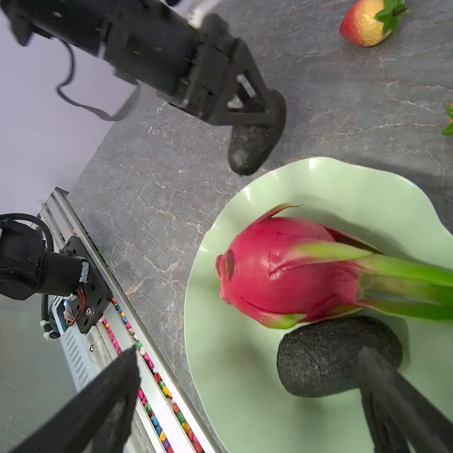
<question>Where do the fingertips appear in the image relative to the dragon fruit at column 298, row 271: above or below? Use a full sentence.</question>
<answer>In the image, the fingertips are below the dragon fruit at column 298, row 271.</answer>
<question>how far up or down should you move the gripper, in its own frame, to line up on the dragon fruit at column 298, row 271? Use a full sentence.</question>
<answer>The gripper's vertical error to the dragon fruit at column 298, row 271, expressed in its own frame, is 2.3 centimetres down.</answer>
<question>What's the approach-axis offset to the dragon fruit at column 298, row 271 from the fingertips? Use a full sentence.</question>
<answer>Only counting the approach direction, the dragon fruit at column 298, row 271 is forward of the fingertip plane by 8.1 centimetres.</answer>
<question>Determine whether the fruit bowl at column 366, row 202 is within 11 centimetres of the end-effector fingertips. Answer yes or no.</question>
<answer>no</answer>
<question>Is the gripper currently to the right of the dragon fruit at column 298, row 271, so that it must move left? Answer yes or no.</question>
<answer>no</answer>
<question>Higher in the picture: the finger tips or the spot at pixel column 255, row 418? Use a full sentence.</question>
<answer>In the picture, the finger tips appear higher than the spot at pixel column 255, row 418.</answer>
